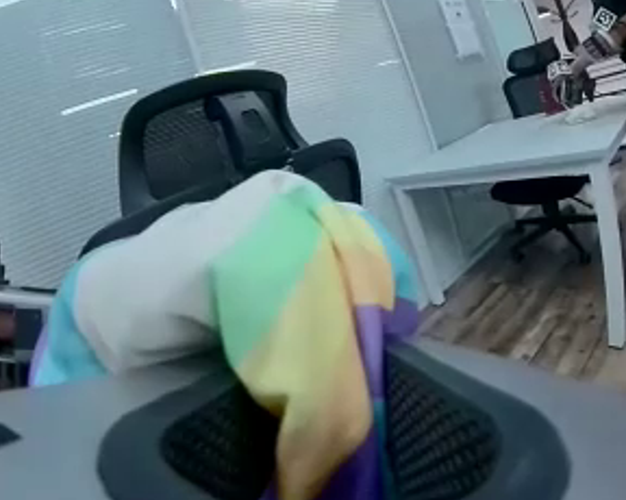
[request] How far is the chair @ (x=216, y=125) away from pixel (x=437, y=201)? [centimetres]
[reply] 148.2cm.
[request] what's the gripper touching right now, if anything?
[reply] looks like a multicoloured cloth
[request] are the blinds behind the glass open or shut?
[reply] They look lowered and mostly shut.
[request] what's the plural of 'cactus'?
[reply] cacti or cactuses
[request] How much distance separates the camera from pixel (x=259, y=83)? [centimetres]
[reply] 44.9cm.
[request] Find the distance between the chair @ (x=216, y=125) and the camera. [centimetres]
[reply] 44.1cm.
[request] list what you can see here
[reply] A multicoloured cloth, black office chairs, a white table, glass partitions with blinds, a wood-look floor, dark gripper parts, and part of a person or another device at the top right.
